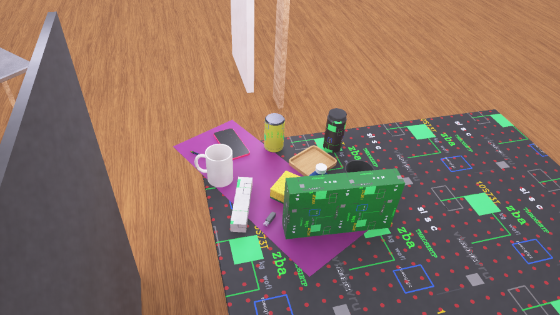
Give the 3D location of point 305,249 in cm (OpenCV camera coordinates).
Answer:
(6.8, 24.6, 111.1)

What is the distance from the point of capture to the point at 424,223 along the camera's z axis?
1.199m

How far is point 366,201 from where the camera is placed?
3.554ft

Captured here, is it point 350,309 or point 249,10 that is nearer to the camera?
point 350,309

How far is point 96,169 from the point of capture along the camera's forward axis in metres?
1.220

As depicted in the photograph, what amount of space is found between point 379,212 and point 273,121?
0.447m

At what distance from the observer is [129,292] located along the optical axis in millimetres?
1480

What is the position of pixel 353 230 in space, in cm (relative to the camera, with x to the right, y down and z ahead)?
(20.6, 20.6, 115.9)

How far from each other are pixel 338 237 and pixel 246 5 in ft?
6.090

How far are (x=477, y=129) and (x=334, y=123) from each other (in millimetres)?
618

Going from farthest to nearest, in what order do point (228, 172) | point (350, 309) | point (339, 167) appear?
point (339, 167), point (228, 172), point (350, 309)

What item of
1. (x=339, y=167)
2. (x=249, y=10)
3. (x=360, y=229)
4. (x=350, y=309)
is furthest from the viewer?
(x=249, y=10)

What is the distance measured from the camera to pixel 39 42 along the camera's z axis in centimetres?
89.6

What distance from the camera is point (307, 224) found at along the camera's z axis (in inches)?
43.49

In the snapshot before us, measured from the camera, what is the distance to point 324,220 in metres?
1.105

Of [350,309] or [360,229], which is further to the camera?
[360,229]

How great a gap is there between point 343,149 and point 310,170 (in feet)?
0.555

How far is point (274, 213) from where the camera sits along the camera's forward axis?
1.182 metres

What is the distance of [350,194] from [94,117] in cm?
215.5

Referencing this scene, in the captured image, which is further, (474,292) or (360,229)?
(360,229)

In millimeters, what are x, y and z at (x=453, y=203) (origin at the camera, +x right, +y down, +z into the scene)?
(532, 141, 1265)

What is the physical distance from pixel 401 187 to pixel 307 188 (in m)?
0.249

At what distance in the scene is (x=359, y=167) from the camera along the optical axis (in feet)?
4.167
